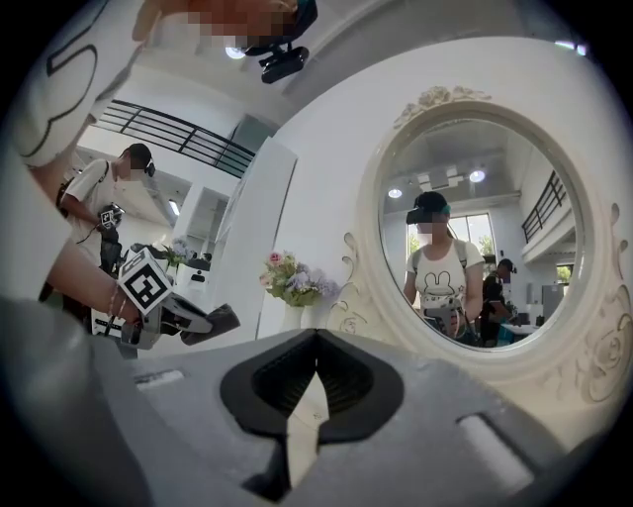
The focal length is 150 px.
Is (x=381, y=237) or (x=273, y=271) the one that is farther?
(x=273, y=271)

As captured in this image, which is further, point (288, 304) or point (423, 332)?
point (288, 304)

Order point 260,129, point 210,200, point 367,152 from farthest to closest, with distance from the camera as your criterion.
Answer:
1. point 260,129
2. point 210,200
3. point 367,152

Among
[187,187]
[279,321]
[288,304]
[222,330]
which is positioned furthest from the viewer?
[187,187]

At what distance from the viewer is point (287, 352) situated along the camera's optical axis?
7.3cm

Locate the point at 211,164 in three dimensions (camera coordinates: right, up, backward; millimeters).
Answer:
(-2234, 1883, -2474)

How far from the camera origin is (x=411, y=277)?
0.951ft

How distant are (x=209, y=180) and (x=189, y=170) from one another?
0.45m

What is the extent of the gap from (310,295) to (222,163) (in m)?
3.69

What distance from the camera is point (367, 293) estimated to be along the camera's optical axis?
1.009 feet

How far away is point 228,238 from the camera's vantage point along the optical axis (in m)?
0.68

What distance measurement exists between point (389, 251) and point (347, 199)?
9.05 inches

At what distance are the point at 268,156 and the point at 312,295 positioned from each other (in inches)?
35.64

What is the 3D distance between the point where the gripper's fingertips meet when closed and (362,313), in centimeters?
24.0

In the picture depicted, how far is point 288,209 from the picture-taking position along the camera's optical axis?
2.679 feet

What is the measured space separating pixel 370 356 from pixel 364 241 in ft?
0.98

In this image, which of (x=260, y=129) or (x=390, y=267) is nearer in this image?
(x=390, y=267)

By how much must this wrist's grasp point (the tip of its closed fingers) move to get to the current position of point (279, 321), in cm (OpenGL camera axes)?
(-15.9, -23.8, -50.3)

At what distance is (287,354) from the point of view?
72 millimetres

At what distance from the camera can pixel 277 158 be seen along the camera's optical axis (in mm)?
875

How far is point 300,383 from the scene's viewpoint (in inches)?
3.21

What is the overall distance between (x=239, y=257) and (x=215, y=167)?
294.0 cm

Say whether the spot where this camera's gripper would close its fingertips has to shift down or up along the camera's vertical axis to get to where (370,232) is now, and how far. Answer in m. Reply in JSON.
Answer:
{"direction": "up", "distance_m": 0.105}

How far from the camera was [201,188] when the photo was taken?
7.369 feet

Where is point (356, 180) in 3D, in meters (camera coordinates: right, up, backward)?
(0.130, 0.246, -0.461)

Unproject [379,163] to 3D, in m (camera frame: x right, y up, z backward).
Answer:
(0.171, 0.252, -0.362)

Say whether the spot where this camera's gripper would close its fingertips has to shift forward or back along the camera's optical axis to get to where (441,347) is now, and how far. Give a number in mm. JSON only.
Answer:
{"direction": "forward", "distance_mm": 67}
